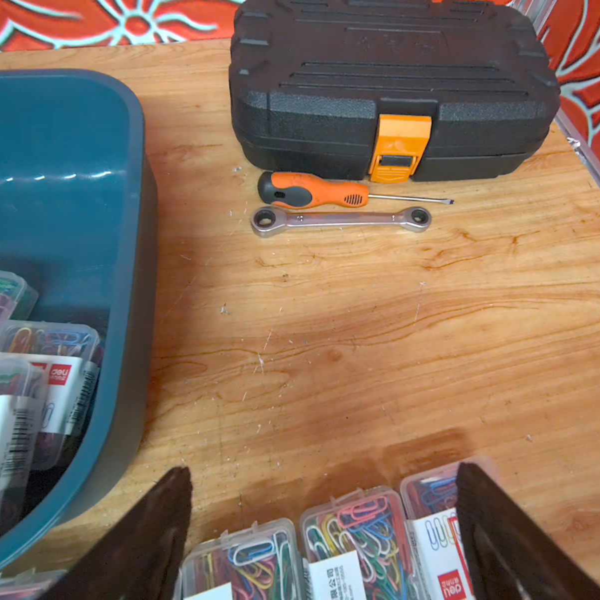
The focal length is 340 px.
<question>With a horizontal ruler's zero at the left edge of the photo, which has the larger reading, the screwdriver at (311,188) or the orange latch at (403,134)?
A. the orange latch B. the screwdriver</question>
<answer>A</answer>
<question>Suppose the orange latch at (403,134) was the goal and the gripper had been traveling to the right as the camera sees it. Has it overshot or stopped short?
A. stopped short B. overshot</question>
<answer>A</answer>
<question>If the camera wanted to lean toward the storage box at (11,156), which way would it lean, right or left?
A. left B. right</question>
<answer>A</answer>
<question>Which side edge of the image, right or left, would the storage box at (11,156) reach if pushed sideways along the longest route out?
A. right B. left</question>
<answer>A</answer>
